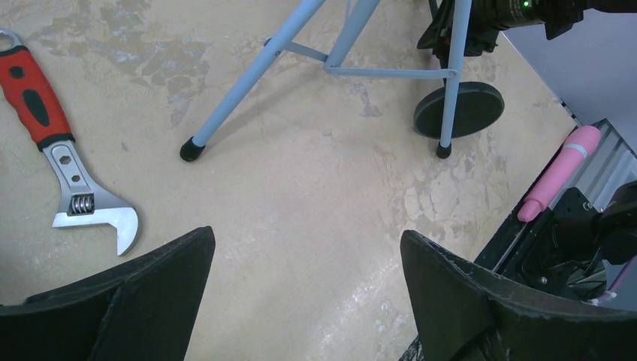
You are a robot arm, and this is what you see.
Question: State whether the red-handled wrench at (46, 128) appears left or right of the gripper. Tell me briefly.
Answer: Left, no doubt.

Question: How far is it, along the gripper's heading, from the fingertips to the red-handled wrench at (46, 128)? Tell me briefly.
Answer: Estimated 0.159 meters.

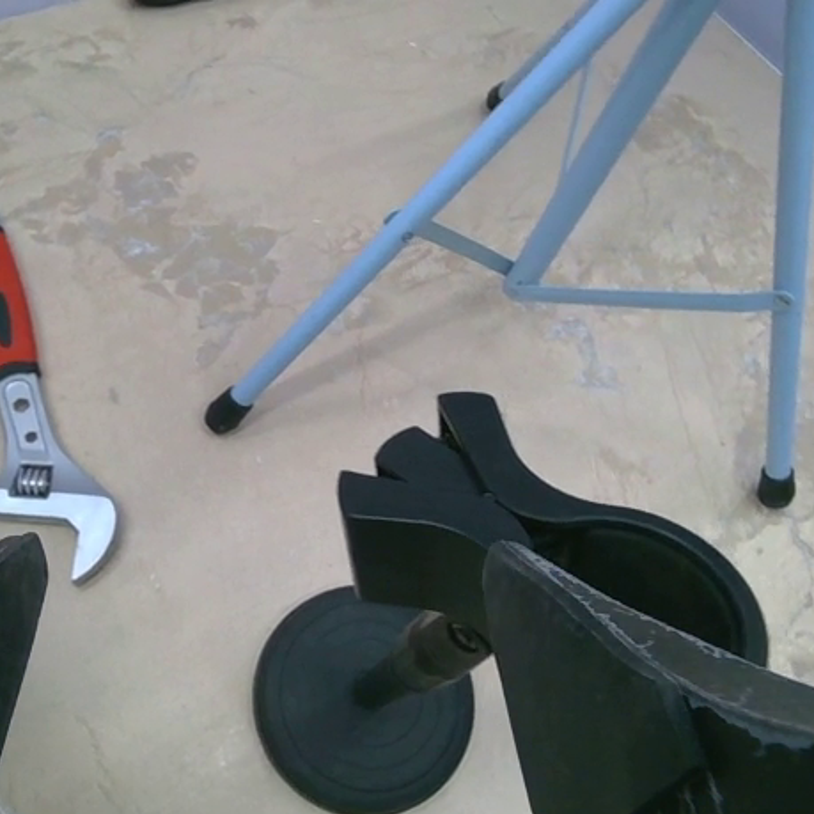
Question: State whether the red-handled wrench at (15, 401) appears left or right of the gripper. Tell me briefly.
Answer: Left, no doubt.

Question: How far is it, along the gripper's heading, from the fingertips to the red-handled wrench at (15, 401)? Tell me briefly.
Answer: Estimated 0.212 meters.

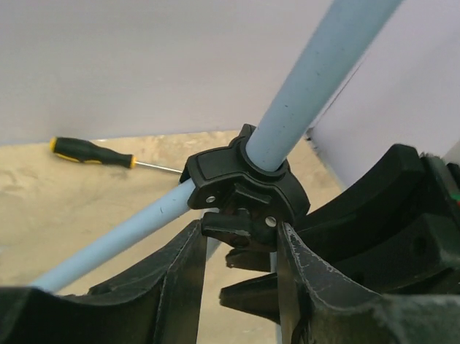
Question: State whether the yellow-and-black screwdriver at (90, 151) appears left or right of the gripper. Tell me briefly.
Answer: Left, no doubt.

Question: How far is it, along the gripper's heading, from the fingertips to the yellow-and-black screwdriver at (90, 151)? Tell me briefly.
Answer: Estimated 0.215 meters.

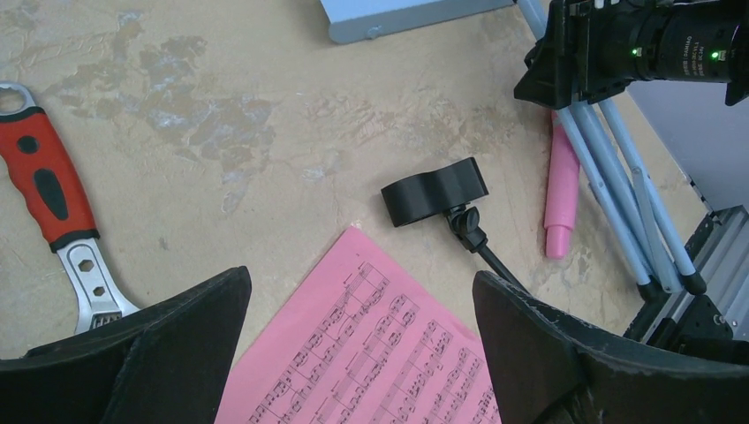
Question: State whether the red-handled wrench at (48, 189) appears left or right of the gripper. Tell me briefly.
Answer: Left, no doubt.

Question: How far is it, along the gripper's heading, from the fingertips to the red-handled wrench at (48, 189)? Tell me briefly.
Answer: Estimated 0.111 meters.

